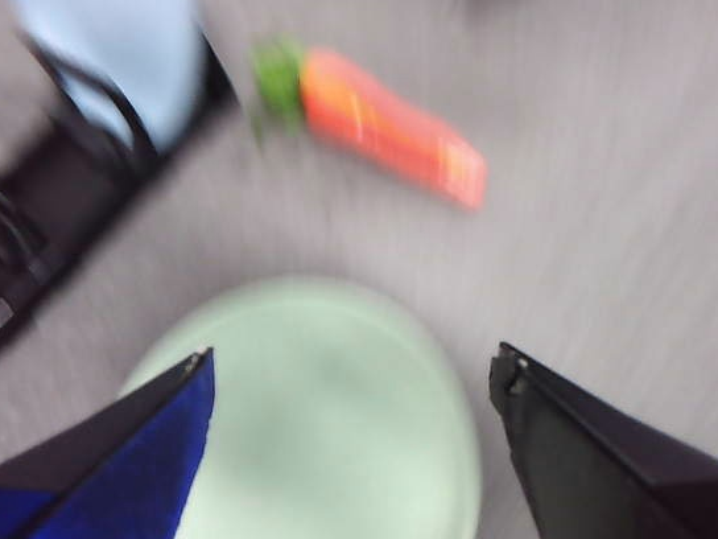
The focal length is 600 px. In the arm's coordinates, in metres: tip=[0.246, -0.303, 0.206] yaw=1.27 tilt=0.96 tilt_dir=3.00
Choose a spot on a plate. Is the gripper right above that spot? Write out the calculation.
Plate: at (334, 415)
Where the gripper would land: (447, 515)
Gap right in the picture ≈ -0.056 m
Gap up in the picture ≈ 0.053 m
Picture right, in the arm's axes = (cos(yaw), sin(yaw)) = (cos(1.27), sin(1.27)) = (0.296, 0.955)
Picture up, in the arm's axes = (-sin(yaw), cos(yaw)) = (-0.955, 0.296)
Move = gap right · picture right + gap up · picture up = -0.056 · (0.296, 0.955) + 0.053 · (-0.955, 0.296) = (-0.067, -0.038) m
Target = tip + move = (0.246, -0.303) + (-0.067, -0.038) = (0.179, -0.341) m
Distance to move = √((-0.067)² + (-0.038)²) = 0.077 m
Lined up (within 0.02 m)? 0.077 ≥ 0.02, so no
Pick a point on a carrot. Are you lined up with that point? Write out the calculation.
Carrot: at (392, 138)
Where the gripper would land: (447, 515)
Gap right in the picture ≈ -0.012 m
Gap up in the picture ≈ 0.224 m
Picture right, in the arm's axes = (cos(yaw), sin(yaw)) = (cos(1.27), sin(1.27)) = (0.296, 0.955)
Picture up, in the arm's axes = (-sin(yaw), cos(yaw)) = (-0.955, 0.296)
Move = gap right · picture right + gap up · picture up = -0.012 · (0.296, 0.955) + 0.224 · (-0.955, 0.296) = (-0.217, 0.055) m
Target = tip + move = (0.246, -0.303) + (-0.217, 0.055) = (0.029, -0.248) m
Distance to move = √((-0.217)² + 0.055²) = 0.224 m
Lined up (within 0.02 m)? 0.224 ≥ 0.02, so no
